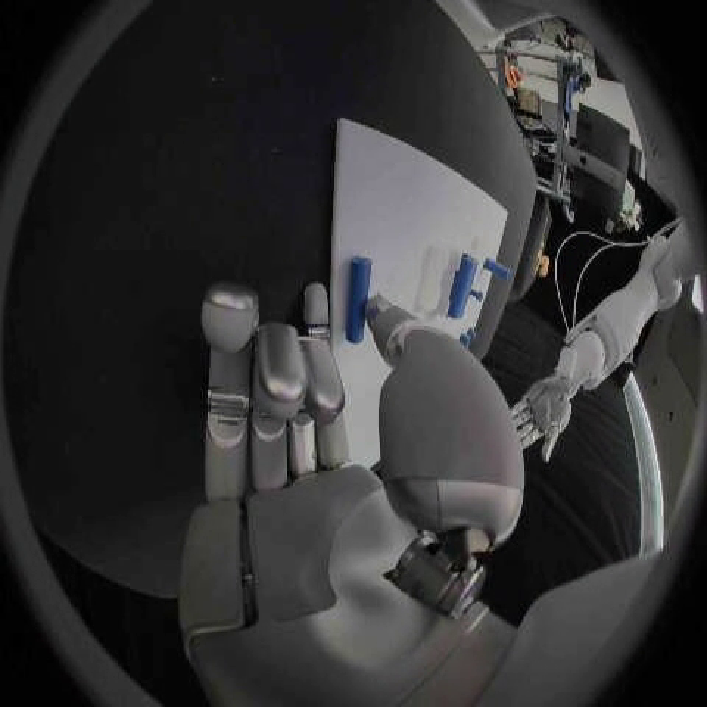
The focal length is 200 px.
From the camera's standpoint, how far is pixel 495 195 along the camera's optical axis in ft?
0.777

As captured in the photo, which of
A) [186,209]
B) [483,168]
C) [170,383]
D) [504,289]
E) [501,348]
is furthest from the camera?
[501,348]

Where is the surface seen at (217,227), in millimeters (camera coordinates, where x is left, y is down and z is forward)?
(72, -55, 87)

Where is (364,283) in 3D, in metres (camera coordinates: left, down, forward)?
(-0.012, -0.039, 0.137)

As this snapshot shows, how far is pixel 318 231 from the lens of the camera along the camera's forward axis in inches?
4.81

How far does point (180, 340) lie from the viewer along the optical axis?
100 mm

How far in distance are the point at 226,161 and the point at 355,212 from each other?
8.6 centimetres

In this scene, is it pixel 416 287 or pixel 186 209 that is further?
pixel 416 287

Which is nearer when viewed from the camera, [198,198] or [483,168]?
[198,198]

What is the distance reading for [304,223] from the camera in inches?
4.50

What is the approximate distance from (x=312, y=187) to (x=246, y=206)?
42mm

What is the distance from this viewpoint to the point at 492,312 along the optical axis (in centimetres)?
50.3

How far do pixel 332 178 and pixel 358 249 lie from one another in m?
0.045

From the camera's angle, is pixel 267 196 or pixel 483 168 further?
pixel 483 168

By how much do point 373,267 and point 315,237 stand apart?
0.172 ft

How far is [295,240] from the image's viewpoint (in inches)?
4.57

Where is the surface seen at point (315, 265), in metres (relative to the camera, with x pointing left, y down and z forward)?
(0.022, -0.048, 0.132)

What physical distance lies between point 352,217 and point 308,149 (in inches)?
1.85

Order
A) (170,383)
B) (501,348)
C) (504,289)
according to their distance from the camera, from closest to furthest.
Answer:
(170,383)
(504,289)
(501,348)

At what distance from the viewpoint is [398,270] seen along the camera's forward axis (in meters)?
0.171

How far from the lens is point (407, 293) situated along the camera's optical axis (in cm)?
19.3

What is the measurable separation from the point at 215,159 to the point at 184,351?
0.311 ft

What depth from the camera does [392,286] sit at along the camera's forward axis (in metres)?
0.176
